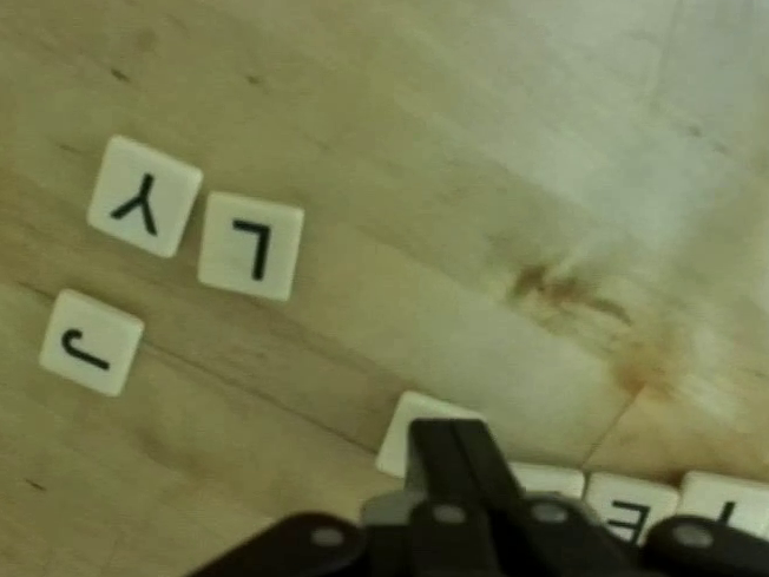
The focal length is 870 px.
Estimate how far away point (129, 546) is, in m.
0.21
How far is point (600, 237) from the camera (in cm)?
16.4
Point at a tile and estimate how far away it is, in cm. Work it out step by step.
Position in the image: (146, 187)
Edge pixels: (97, 179), (190, 214)
Size in pixels = sqrt((190 - 97)^2 + (214 - 179)^2) = 99 px
Physical size ≈ 1.9 cm
Distance from the camera = focal length * physical size / size in pixels = 870 * 1.9 / 99 = 16.7 cm
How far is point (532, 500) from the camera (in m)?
0.13
